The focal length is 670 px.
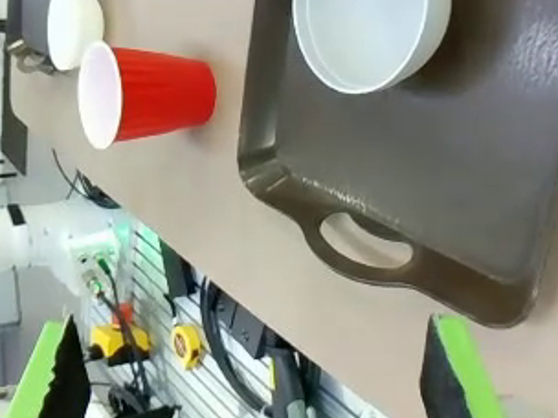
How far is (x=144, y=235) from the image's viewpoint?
1101mm

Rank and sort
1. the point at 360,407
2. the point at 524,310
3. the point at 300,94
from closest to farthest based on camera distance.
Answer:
the point at 524,310, the point at 300,94, the point at 360,407

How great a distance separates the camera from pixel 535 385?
37.6 cm

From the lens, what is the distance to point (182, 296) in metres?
1.006

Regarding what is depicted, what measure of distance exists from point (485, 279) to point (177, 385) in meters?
0.788

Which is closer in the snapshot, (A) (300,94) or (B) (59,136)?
(A) (300,94)

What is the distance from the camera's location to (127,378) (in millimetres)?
1154

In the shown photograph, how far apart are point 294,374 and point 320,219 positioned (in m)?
0.327

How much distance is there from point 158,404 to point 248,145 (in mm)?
744

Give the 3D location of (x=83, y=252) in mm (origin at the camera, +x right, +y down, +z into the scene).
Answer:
(-344, 80, 1141)

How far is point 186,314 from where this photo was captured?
1.019m

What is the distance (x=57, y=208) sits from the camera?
3.788 feet

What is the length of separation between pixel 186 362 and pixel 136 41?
514 millimetres

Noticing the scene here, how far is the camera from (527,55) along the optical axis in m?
0.352

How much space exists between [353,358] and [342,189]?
131mm

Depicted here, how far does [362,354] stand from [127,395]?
0.763 m

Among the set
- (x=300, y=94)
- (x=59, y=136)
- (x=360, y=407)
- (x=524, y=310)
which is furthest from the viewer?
(x=59, y=136)

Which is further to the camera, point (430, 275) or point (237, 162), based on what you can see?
point (237, 162)

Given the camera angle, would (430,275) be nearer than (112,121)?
Yes

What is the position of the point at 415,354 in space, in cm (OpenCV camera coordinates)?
(9.6, 10.3, 45.4)

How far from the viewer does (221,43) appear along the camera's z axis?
603mm

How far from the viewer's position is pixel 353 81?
1.327ft

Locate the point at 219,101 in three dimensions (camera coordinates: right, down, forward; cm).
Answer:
(-5.6, -10.0, 61.5)
